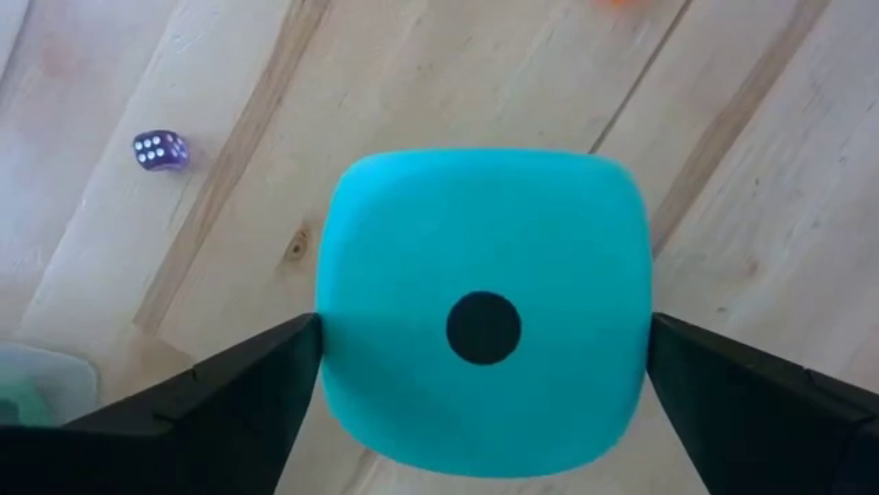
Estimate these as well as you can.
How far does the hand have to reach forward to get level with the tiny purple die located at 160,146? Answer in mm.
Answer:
Around 78 mm forward.
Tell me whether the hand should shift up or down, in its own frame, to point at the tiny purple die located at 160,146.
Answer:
Shift up.
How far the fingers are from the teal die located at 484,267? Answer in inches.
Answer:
Estimated at 0.7 in.
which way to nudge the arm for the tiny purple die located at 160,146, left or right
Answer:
Should be left.
